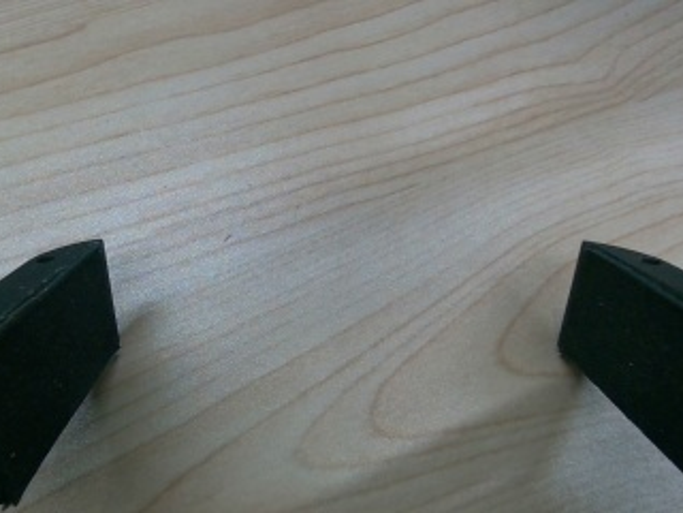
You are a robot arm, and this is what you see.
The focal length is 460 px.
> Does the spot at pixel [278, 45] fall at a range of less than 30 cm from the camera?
Yes.
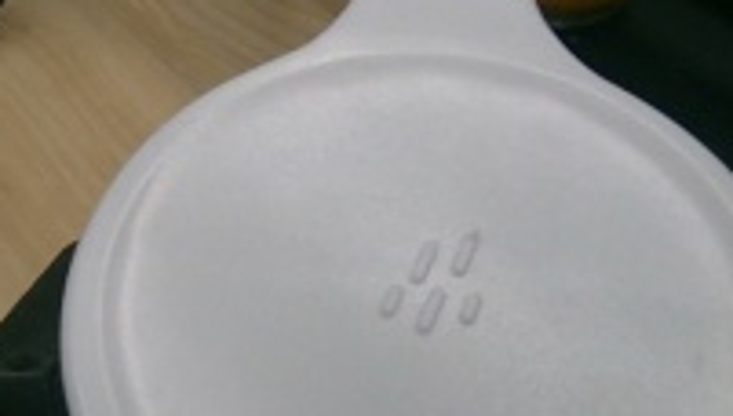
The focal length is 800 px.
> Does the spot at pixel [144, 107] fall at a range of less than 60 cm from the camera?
Yes.
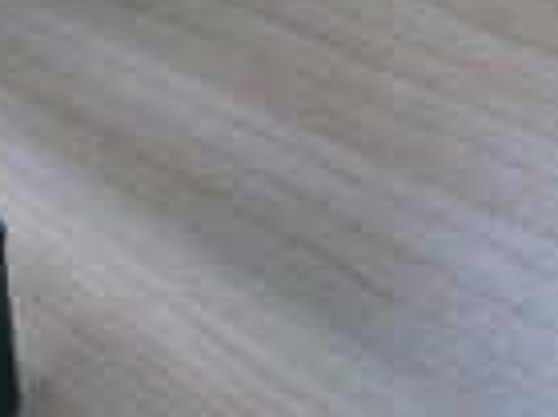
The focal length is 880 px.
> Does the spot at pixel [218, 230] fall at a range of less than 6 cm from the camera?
No.
